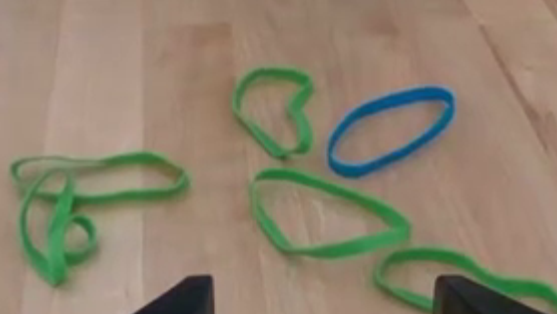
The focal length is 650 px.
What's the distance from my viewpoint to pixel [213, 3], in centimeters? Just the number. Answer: 38.5
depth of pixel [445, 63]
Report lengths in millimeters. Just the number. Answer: 350
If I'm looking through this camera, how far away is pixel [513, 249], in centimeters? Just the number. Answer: 26.6
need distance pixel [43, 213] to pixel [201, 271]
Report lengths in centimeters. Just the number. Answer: 7.6
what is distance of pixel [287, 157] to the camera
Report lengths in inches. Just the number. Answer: 11.8
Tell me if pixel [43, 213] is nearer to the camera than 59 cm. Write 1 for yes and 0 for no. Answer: 1
